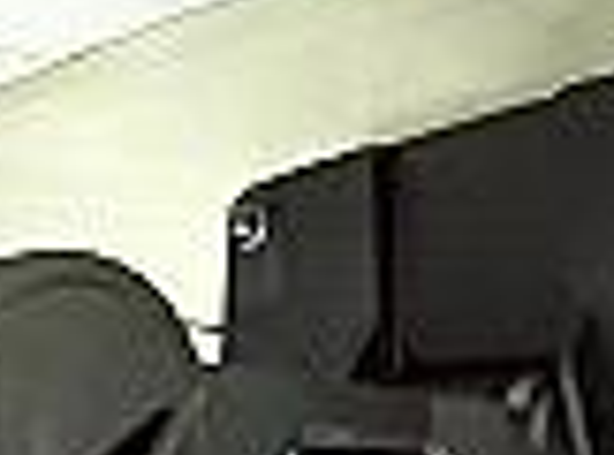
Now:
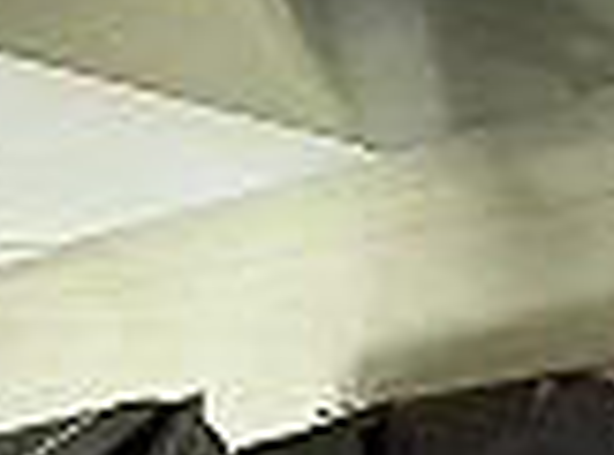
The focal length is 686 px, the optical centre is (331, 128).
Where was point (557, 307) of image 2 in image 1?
[563, 75]
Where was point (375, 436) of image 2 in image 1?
[385, 160]
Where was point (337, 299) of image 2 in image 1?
[344, 89]
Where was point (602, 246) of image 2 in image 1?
out of view
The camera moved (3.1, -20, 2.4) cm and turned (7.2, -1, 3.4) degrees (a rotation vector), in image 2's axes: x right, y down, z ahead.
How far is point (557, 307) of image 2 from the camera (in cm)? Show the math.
In image 1: (563, 75)
Lens distortion: small
Corrected for the turn = (563, 75) rotated by (-7.2, 1, -3.4) degrees = (575, 147)
Parallax in y = 147 - 307 = -160 px
Pixels from centre = 147 - 128 = 19 px
Depth = (focal length · move down - pixels from centre · move ahead) / parallax = (686 · (-20) - 19 · 2.4) / (-160) = (-13720 - 45.6) / (-160) = -13765.6 / (-160) = 86.0 cm
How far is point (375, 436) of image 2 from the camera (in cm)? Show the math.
In image 1: (385, 160)
Lens distortion: small
Corrected for the turn = (385, 160) rotated by (-7.2, 1, -3.4) degrees = (402, 244)
Parallax in y = 244 - 436 = -192 px
Pixels from centre = 244 - 128 = 116 px
Depth = (focal length · move down - pixels from centre · move ahead) / parallax = (686 · (-20) - 116 · 2.4) / (-192) = (-13720 - 278.4) / (-192) = -13998.4 / (-192) = 72.9 cm
